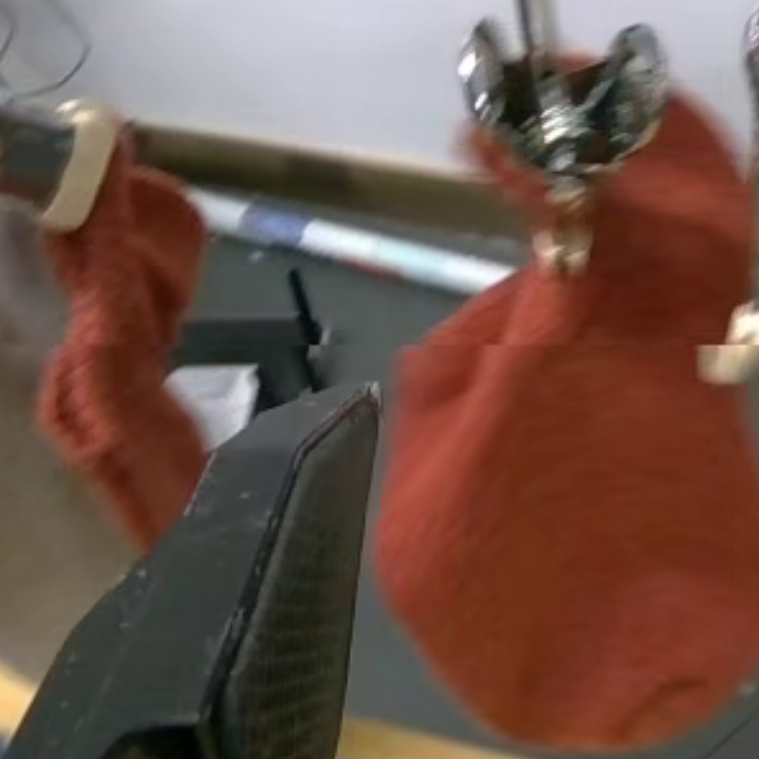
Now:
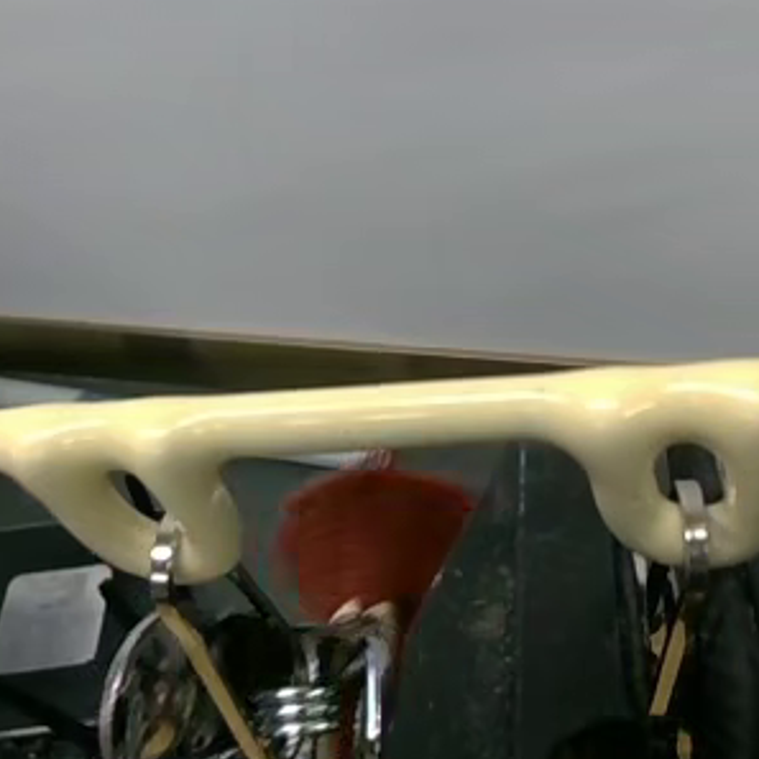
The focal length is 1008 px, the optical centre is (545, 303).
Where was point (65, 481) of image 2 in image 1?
moved
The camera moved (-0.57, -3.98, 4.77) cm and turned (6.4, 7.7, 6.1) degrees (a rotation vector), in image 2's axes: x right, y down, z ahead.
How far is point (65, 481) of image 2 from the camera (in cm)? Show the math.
In image 1: it moved, so can't triangulate
Depth by eye ≈ 7.4 cm
